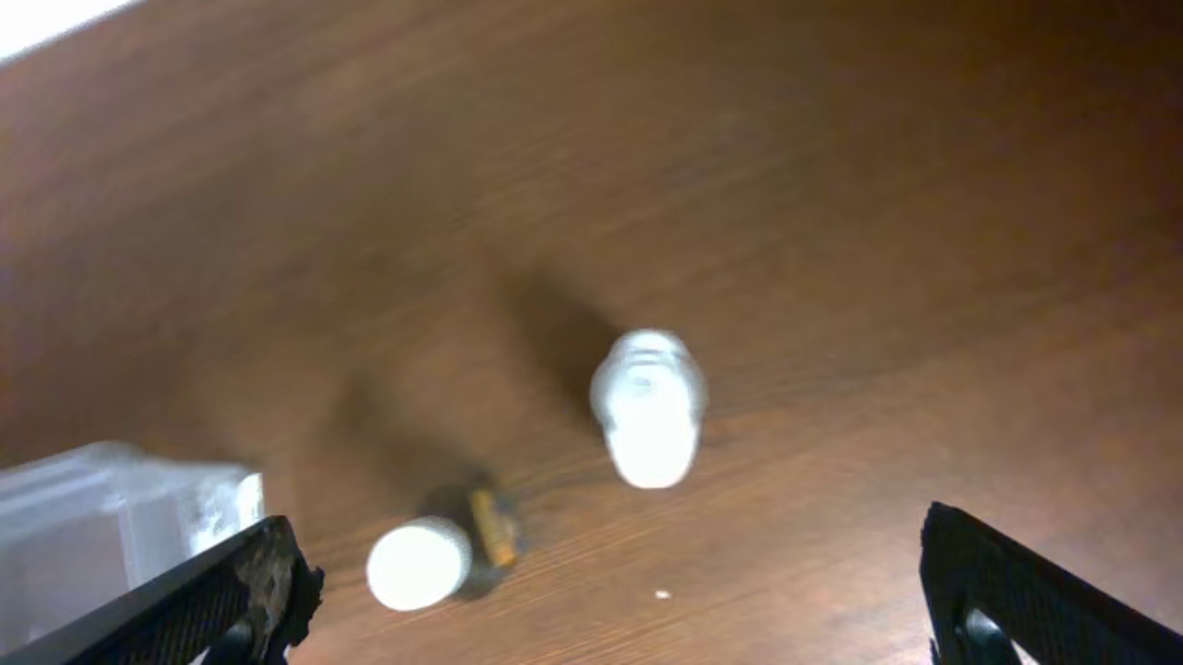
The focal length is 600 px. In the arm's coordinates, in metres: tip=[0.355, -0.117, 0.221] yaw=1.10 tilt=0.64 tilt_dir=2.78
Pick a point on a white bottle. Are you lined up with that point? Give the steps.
White bottle: pixel (651, 453)
Where the gripper would land if lowered vertically: (622, 484)
Gap right in the image: about 0.014 m
Gap up in the image: about 0.016 m
Image right, in the arm's axes = (cos(yaw), sin(yaw)) = (cos(1.10), sin(1.10)) = (0.454, 0.891)
Image up, in the arm's axes = (-sin(yaw), cos(yaw)) = (-0.891, 0.454)
Move = gap right * image right + gap up * image up = 0.014 * (0.454, 0.891) + 0.016 * (-0.891, 0.454) = (-0.008, 0.020) m
New position = tip + move = (0.355, -0.117) + (-0.008, 0.020) = (0.347, -0.097) m
Distance to move = sqrt((-0.008)^2 + 0.020^2) = 0.022 m
Lined up (within 0.02 m)? 0.022 >= 0.02, so no
